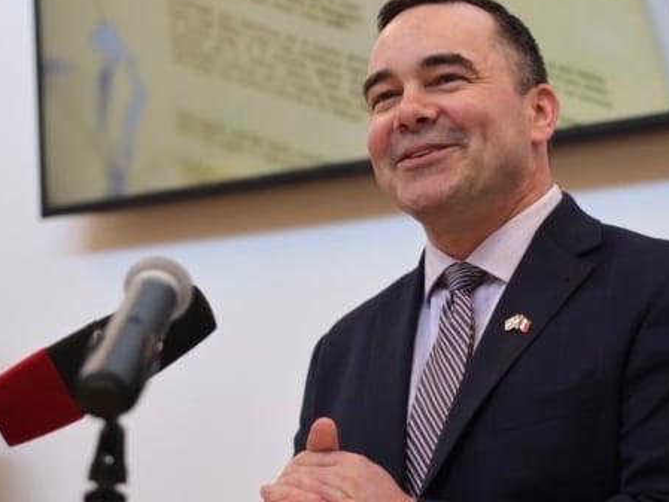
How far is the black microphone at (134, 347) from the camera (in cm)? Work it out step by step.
Edges: (171, 259), (95, 416)
Real size parallel to the image plane ≈ 14.6 cm
Size in pixels = √((171 - 95)² + (416 - 259)²) = 174 px
Focal length ≈ 1480 px
Distance from the camera = focal length · real size / size in pixels = 1480 · 14.6 / 174 = 124.2 cm
